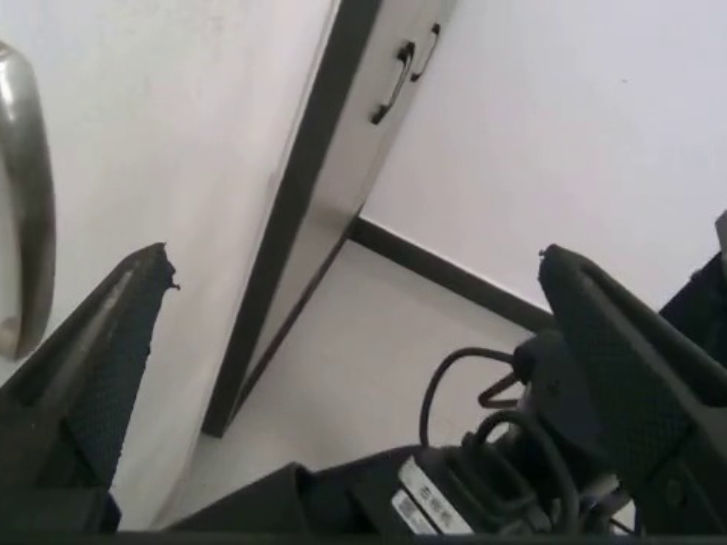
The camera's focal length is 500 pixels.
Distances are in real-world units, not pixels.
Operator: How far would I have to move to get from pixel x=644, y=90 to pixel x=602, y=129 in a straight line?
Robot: I'd say 11.0 centimeters.
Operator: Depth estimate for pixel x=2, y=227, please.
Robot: About 16.9 centimeters.
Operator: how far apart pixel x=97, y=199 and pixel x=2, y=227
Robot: Approximately 6.2 centimeters.
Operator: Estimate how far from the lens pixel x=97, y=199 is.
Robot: Approximately 22.8 centimeters.
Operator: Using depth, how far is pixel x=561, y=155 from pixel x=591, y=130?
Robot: It's about 7.5 centimeters.
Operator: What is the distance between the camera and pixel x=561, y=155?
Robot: Somewhere near 112.3 centimeters.
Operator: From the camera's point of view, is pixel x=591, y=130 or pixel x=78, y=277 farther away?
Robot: The farther one is pixel x=591, y=130.
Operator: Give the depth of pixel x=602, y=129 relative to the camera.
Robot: It's about 109.9 centimeters away.
